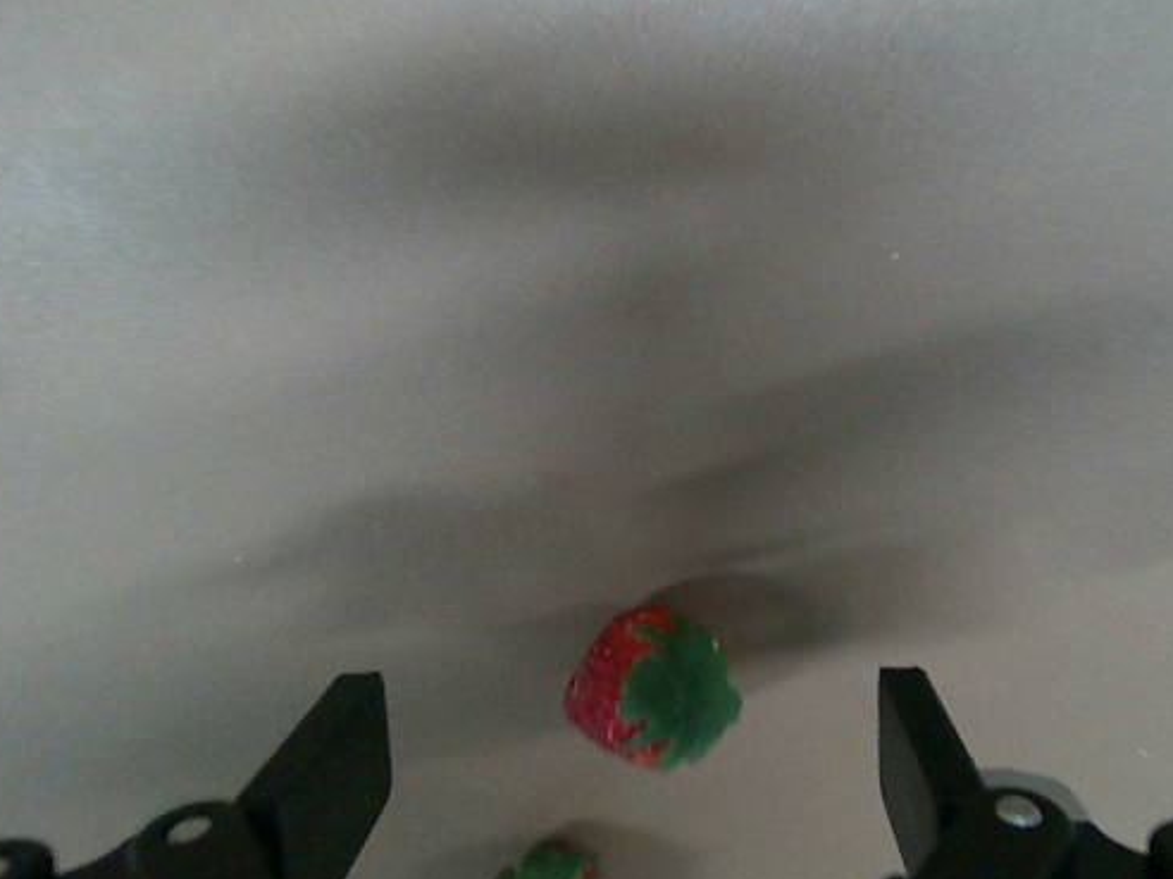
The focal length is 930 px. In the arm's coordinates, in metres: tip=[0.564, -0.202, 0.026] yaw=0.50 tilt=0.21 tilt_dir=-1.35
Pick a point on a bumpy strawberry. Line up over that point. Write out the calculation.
Bumpy strawberry: pixel (654, 696)
Spot straight below the gripper: (654, 576)
Offset right in the image ≈ 0.002 m
Offset up in the image ≈ -0.015 m
Image right, in the arm's axes = (cos(yaw), sin(yaw)) = (cos(0.50), sin(0.50)) = (0.878, 0.479)
Image up, in the arm's axes = (-sin(yaw), cos(yaw)) = (-0.479, 0.878)
Move = offset right × image right + offset up × image up = 0.002 × (0.878, 0.479) + (-0.015) × (-0.479, 0.878) = (0.009, -0.012) m
New position = tip + move = (0.564, -0.202) + (0.009, -0.012) = (0.573, -0.214) m
Length of the move = √(0.009² + (-0.012)²) = 0.015 m
Lined up to begin with (within 0.02 m)? 0.015 < 0.02, so yes
